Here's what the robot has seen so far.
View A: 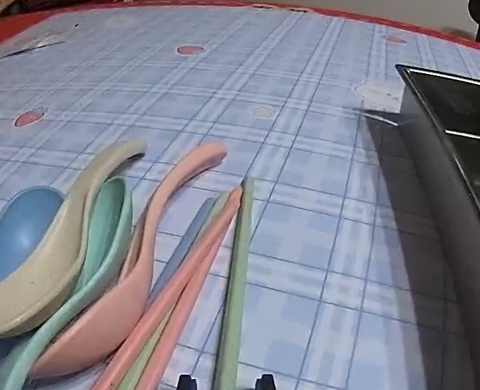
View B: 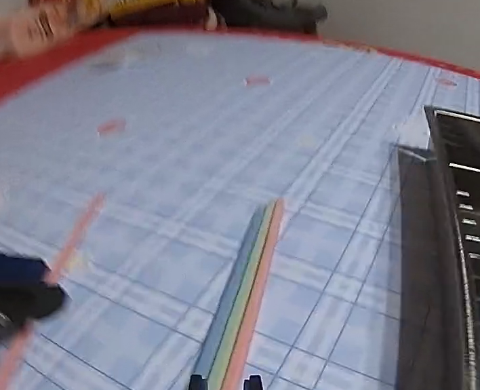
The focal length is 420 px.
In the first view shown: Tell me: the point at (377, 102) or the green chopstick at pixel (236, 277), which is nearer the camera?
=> green chopstick at pixel (236, 277)
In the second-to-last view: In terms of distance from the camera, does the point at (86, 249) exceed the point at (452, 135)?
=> no
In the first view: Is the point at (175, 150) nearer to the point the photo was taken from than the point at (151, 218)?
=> no
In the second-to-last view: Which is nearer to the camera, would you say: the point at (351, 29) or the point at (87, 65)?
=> point at (87, 65)
